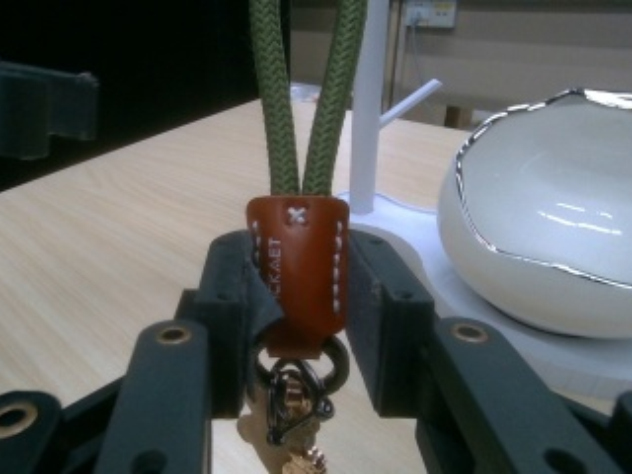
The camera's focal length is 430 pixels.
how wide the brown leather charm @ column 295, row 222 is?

1.7 centimeters

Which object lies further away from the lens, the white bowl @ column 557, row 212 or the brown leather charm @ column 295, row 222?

The white bowl

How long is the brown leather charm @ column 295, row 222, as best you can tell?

3.3 centimeters

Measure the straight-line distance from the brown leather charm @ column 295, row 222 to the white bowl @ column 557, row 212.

24.8 centimeters

